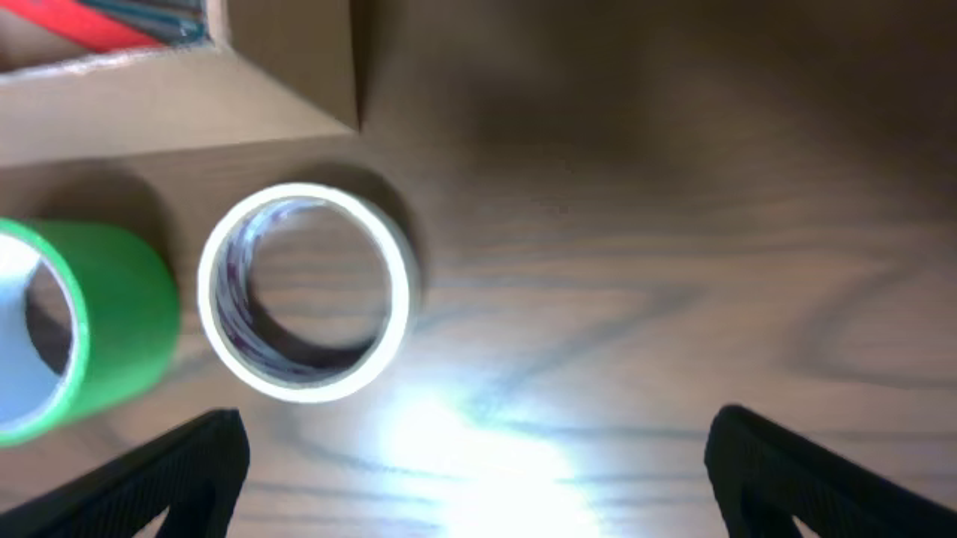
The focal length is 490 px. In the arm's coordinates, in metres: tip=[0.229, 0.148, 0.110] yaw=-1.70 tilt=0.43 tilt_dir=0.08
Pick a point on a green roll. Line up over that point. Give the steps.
Green roll: pixel (111, 274)
Spot straight below the gripper: (501, 342)
Error right in the image ≈ -0.157 m
Error up in the image ≈ 0.030 m
Image right, in the arm's axes = (cos(yaw), sin(yaw)) = (cos(-1.70), sin(-1.70)) = (-0.129, -0.992)
Image up, in the arm's axes = (-sin(yaw), cos(yaw)) = (0.992, -0.129)
Move = error right × image right + error up × image up = -0.157 × (-0.129, -0.992) + 0.030 × (0.992, -0.129) = (0.050, 0.152) m
New position = tip + move = (0.229, 0.148) + (0.050, 0.152) = (0.279, 0.300) m
Distance to move = √(0.050² + 0.152²) = 0.160 m
Already lined up (within 0.02 m)? 0.160 ≥ 0.02, so no
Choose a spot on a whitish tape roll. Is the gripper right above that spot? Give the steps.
Whitish tape roll: pixel (293, 381)
Spot straight below the gripper: (501, 342)
Error right in the image ≈ -0.087 m
Error up in the image ≈ -0.015 m
Image right, in the arm's axes = (cos(yaw), sin(yaw)) = (cos(-1.70), sin(-1.70)) = (-0.129, -0.992)
Image up, in the arm's axes = (-sin(yaw), cos(yaw)) = (0.992, -0.129)
Move = error right × image right + error up × image up = -0.087 × (-0.129, -0.992) + (-0.015) × (0.992, -0.129) = (-0.004, 0.088) m
New position = tip + move = (0.229, 0.148) + (-0.004, 0.088) = (0.225, 0.236) m
Distance to move = √((-0.004)² + 0.088²) = 0.088 m
Lined up (within 0.02 m)? 0.088 ≥ 0.02, so no
